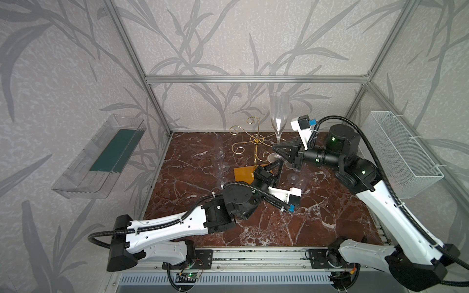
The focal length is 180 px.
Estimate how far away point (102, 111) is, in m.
0.716
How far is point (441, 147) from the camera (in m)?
0.633
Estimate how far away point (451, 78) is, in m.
0.606
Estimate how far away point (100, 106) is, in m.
0.702
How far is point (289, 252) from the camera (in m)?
0.786
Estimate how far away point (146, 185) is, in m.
1.010
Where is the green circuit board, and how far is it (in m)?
(193, 275), 0.715 m
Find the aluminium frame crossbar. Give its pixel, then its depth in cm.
(357, 78), 96.0 cm
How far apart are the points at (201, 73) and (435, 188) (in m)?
1.124
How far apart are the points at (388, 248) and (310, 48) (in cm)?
85.0
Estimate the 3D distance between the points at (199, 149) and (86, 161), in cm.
57.1
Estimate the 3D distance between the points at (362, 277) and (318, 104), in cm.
88.5
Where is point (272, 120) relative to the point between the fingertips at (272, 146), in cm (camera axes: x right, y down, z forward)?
-0.8, -7.7, -5.1
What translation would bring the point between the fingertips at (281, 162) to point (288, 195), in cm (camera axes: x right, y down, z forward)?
0.3, 8.4, -8.2
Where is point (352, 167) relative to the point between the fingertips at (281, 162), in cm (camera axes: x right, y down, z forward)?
15.4, 0.4, -12.1
